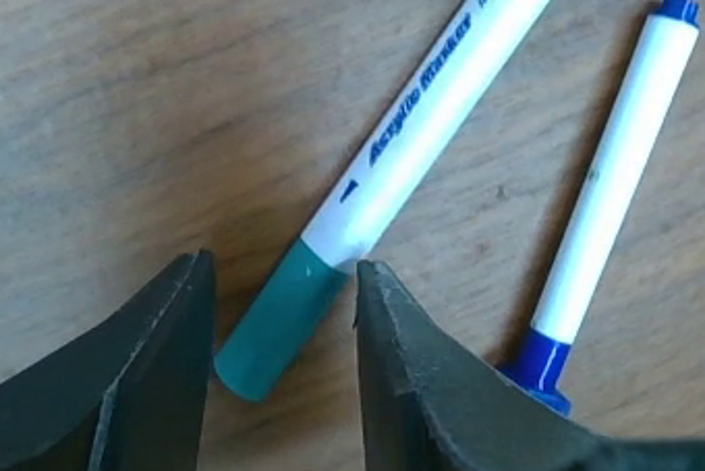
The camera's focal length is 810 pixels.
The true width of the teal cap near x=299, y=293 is 1.2 centimetres.
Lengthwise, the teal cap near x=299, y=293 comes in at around 3.1 centimetres.
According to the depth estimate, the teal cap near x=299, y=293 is 15.4 centimetres from the camera.
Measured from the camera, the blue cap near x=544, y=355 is 16.0 centimetres away.
